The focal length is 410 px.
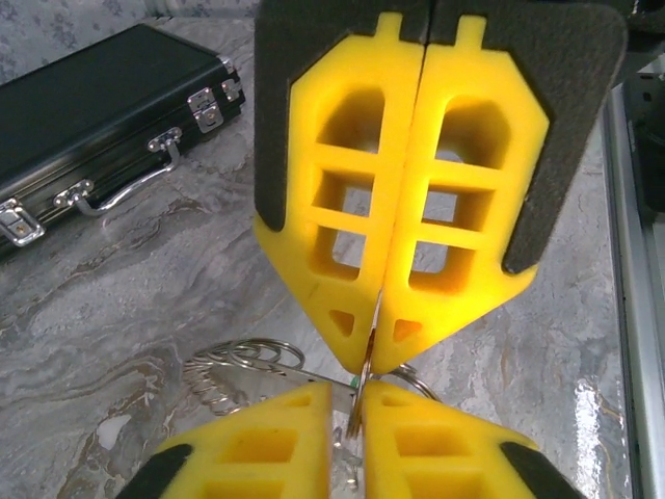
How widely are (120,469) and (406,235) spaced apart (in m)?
0.259

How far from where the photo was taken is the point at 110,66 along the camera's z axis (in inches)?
17.14

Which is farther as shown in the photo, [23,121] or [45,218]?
[23,121]

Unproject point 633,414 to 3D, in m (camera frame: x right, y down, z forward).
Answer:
(0.167, 0.093, 0.227)

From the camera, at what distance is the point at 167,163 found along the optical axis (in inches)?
16.10

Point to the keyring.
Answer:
(362, 411)

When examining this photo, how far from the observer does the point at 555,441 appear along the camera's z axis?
0.222 meters

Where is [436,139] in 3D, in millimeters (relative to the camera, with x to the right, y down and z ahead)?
(15, -17, 63)

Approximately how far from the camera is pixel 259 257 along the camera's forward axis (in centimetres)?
33.1

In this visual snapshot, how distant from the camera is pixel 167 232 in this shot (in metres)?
0.361

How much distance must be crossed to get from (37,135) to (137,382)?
0.822 ft

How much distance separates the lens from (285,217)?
7.3 centimetres

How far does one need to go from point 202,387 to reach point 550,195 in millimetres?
255

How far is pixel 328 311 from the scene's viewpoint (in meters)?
0.079

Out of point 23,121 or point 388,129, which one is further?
point 23,121

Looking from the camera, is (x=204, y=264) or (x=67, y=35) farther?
(x=67, y=35)

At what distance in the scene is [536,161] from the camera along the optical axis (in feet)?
0.201

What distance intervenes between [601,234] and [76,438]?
38.9cm
